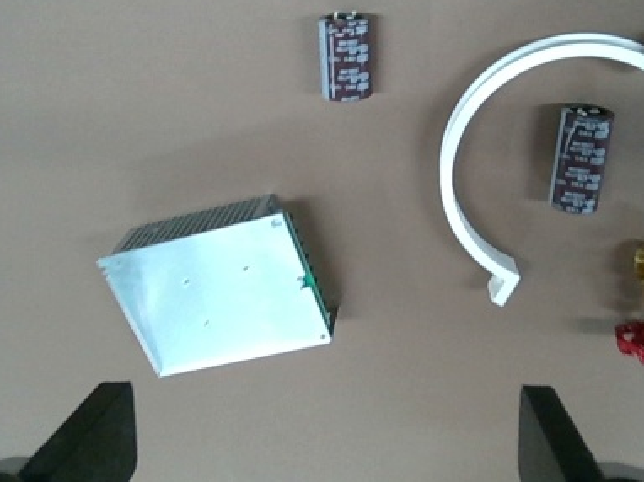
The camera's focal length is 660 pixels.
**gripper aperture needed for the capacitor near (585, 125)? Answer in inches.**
Looks like 1.1 inches.

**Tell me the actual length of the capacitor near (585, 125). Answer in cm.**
Best guess, 6.5 centimeters.

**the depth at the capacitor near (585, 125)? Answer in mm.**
373 millimeters from the camera.

